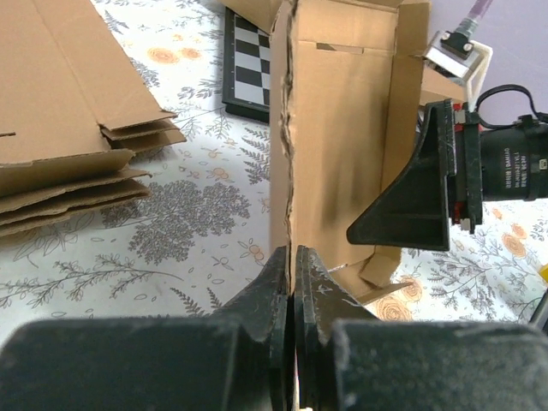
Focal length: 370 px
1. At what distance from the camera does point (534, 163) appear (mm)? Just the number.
243
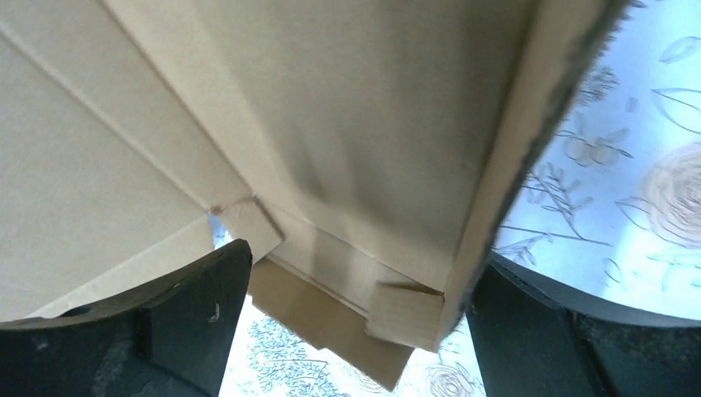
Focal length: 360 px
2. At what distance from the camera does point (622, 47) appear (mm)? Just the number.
145
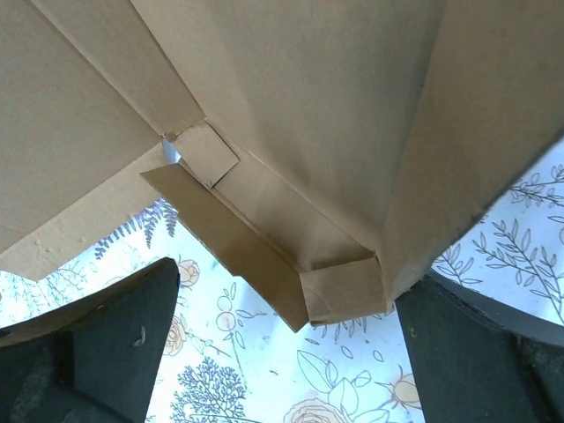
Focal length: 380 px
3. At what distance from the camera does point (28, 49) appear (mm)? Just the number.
138
